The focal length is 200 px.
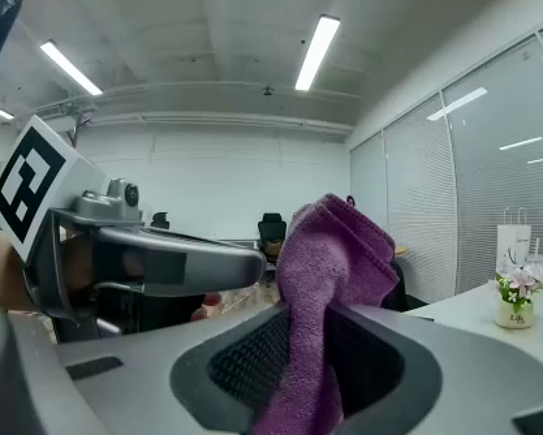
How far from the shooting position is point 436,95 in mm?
1420

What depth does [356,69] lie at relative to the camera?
2.728 metres

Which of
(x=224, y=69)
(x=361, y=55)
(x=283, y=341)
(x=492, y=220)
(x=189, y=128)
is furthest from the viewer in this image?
(x=189, y=128)

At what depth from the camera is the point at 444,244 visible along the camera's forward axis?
4.968 feet

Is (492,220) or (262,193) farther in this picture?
(262,193)

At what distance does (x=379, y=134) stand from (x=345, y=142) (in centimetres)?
134.8

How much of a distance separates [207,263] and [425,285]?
2.580 m

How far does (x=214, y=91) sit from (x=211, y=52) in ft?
2.536

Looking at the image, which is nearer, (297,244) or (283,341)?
(283,341)

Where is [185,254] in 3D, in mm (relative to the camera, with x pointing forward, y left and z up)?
(112, 50, -21)

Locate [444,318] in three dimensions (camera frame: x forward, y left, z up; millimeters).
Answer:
(453, -549, -346)

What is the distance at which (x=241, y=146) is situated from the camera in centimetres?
384.8

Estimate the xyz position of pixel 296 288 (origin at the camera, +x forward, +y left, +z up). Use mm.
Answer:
(113, -14, -42)

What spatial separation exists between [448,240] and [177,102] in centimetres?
493.3

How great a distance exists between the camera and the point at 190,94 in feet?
11.621

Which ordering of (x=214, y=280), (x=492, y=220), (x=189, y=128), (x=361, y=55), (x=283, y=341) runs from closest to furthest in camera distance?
(x=283, y=341), (x=214, y=280), (x=492, y=220), (x=361, y=55), (x=189, y=128)

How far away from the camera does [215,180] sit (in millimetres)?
3775

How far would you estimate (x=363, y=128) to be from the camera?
3.108m

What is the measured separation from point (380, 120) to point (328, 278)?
332.5cm

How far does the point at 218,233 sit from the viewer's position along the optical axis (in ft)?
12.067

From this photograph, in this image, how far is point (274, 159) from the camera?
12.687 ft

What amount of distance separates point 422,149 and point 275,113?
9.083 feet

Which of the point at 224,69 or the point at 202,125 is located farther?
the point at 202,125
